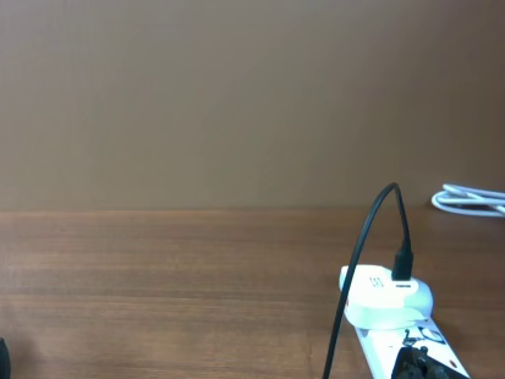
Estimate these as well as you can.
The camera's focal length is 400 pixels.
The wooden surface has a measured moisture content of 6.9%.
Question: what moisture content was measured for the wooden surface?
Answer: The wooden surface's moisture content was measured at 6.9%.

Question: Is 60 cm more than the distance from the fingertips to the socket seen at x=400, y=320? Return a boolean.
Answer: True

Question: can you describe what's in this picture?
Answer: A wooden surface against a plain brownish wall, with a white power strip on the right that has a black cable plugged in, and a white cord bundled behind it.

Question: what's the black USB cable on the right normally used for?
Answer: charging or powering devices

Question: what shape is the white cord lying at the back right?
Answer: It's bundled into a long, flattened loop.

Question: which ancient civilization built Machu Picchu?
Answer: the Inca

